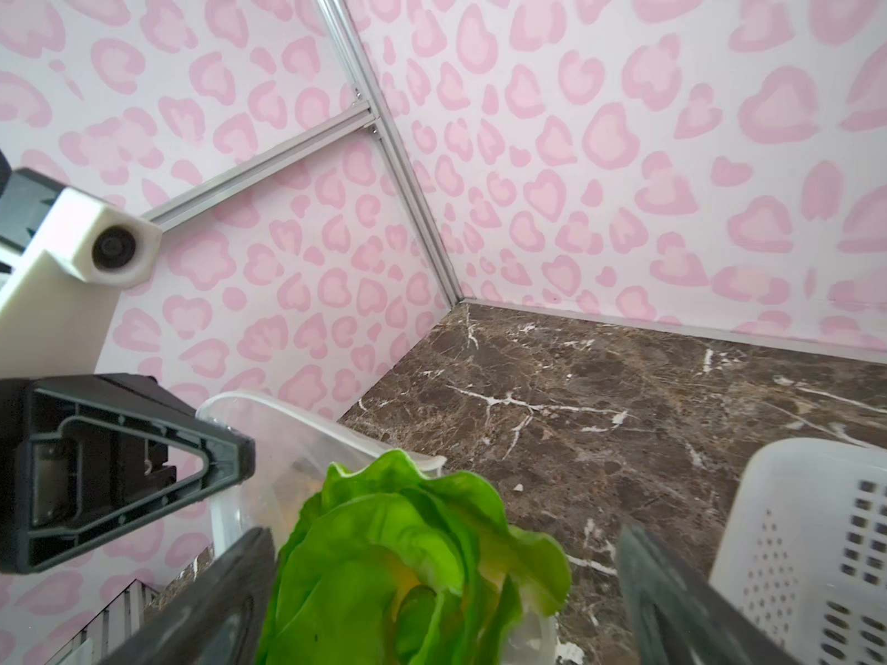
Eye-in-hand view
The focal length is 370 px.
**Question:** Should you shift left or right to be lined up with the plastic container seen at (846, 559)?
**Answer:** right

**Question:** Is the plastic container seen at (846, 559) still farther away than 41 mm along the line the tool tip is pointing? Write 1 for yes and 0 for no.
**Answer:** 1

